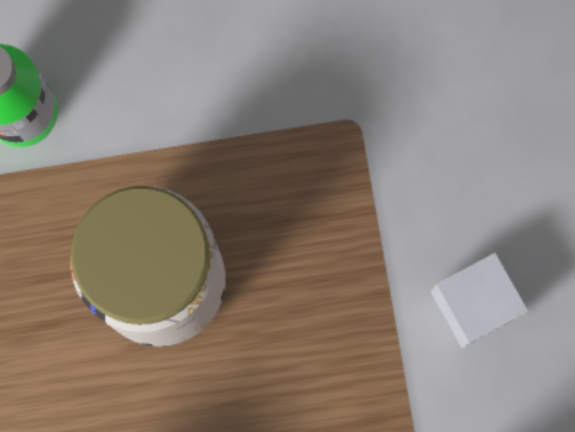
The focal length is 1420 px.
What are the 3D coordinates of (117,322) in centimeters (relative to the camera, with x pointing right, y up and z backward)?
(-9.8, -6.1, -81.3)

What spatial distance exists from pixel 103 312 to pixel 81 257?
0.034 m

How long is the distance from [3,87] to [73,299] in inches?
6.20

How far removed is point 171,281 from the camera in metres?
0.799

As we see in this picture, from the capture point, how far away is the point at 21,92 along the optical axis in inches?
33.95

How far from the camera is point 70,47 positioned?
95.5 centimetres

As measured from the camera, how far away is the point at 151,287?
2.620 ft

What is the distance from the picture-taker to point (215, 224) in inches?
36.66

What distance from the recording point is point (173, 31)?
956 millimetres

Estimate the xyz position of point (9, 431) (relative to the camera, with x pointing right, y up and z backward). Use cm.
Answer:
(-17.9, -13.8, -90.9)

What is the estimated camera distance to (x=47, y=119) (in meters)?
0.922

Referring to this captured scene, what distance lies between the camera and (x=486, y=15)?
956 mm

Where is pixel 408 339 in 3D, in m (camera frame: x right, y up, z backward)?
(0.078, -0.079, -0.919)

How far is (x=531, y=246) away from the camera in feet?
3.046
